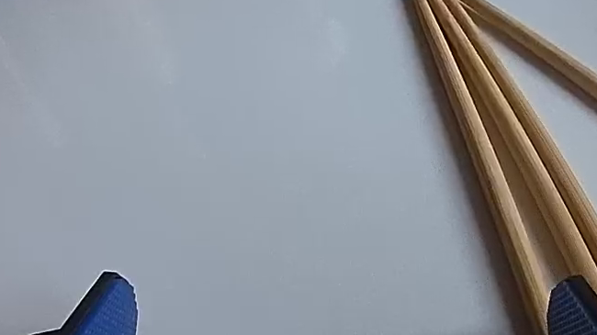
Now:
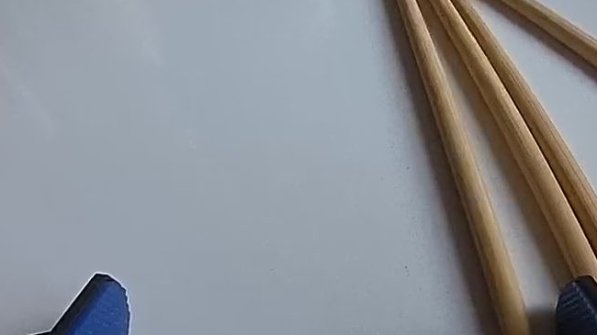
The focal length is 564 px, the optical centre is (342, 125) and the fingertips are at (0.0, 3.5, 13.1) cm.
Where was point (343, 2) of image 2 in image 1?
[368, 33]
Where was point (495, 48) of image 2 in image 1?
[508, 82]
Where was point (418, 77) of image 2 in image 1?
[441, 105]
